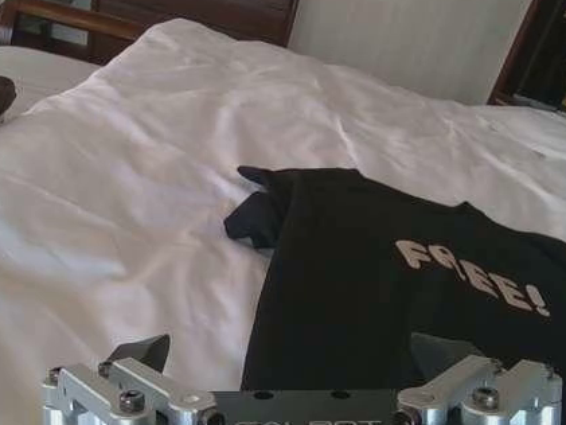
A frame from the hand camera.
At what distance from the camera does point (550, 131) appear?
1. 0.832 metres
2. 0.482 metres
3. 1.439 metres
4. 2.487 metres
3. 1.439 metres
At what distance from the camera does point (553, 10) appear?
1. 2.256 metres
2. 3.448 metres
2. 3.448 metres
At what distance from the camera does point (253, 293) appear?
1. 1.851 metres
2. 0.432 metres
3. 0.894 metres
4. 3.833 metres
2. 0.432 metres
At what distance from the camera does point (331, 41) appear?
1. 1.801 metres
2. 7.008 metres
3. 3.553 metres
3. 3.553 metres
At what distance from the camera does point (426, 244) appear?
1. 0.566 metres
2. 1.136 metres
1. 0.566 metres
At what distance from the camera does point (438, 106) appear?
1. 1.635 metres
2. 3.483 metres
1. 1.635 metres
